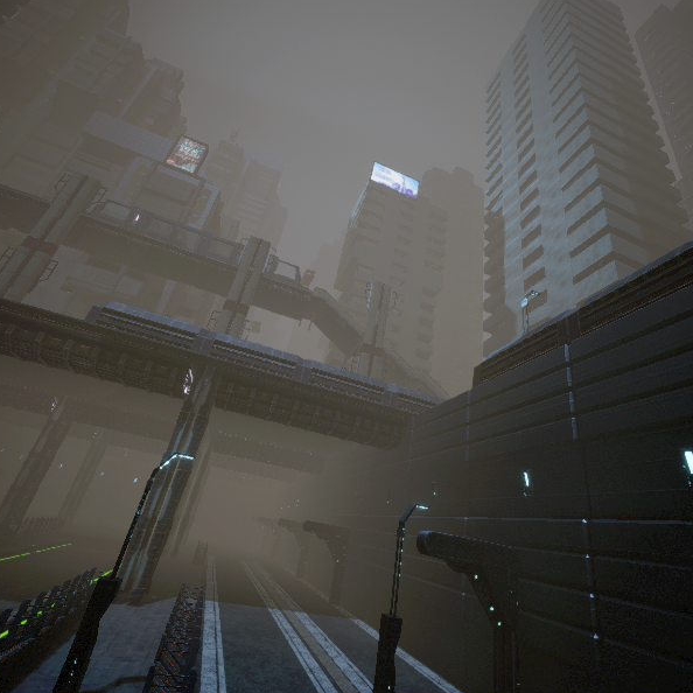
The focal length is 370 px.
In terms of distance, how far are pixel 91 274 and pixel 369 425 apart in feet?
126

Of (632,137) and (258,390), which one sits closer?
(258,390)

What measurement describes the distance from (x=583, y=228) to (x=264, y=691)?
39808 millimetres

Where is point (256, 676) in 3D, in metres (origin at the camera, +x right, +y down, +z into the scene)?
(-2.85, 10.43, 11.82)

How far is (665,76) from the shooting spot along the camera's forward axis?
69975 mm

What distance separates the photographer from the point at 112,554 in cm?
3876

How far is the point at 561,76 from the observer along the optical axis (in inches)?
1796

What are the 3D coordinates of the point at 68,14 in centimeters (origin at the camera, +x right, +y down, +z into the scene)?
(-5245, -6265, 7247)

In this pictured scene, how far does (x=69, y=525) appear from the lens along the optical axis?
47.1 meters

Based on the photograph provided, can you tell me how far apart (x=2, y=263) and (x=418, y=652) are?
5931 centimetres

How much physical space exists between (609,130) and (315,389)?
42.5m

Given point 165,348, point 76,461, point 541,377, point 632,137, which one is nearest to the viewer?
point 541,377

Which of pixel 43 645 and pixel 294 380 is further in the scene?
pixel 294 380

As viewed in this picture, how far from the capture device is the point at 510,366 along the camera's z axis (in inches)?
671

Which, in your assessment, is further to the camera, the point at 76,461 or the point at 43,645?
the point at 76,461

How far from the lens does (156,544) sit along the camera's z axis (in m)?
18.3

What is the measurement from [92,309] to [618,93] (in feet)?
194

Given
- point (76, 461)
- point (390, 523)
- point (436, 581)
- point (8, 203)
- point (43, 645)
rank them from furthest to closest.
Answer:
point (76, 461), point (8, 203), point (390, 523), point (436, 581), point (43, 645)

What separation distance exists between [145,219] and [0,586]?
3115 centimetres

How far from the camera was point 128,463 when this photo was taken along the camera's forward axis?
6637 cm

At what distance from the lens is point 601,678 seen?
369 inches

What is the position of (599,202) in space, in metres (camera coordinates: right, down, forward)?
(22.94, -13.06, 33.31)

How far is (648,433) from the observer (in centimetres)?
1006
